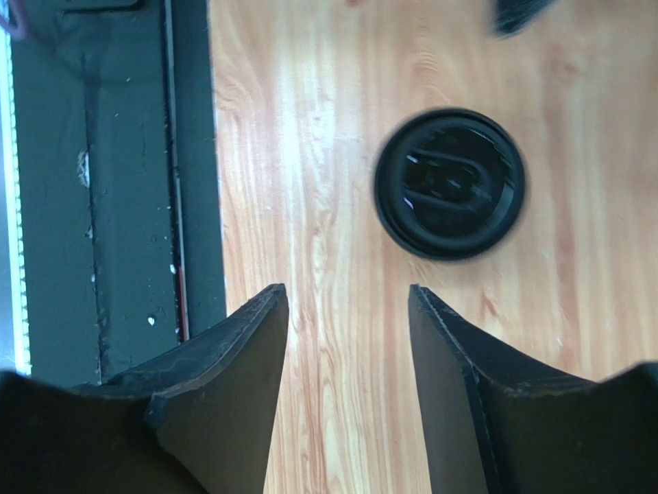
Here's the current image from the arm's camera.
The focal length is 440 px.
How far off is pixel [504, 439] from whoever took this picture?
around 5.7 cm
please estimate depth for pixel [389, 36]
around 34.3 cm
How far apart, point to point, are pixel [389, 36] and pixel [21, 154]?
around 30.3 cm
